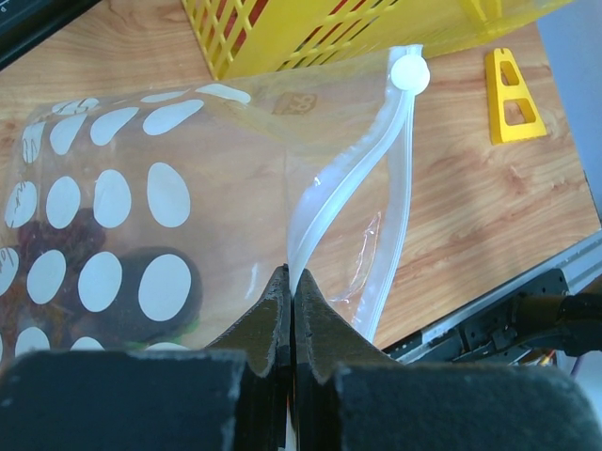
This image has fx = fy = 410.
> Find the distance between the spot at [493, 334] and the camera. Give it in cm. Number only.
47.0
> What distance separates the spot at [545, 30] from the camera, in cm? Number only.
64.4
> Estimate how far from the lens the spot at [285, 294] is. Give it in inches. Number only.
4.5
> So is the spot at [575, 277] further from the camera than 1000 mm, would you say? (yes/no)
No
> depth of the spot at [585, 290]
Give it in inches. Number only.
15.9
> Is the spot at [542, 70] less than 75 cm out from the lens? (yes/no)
Yes
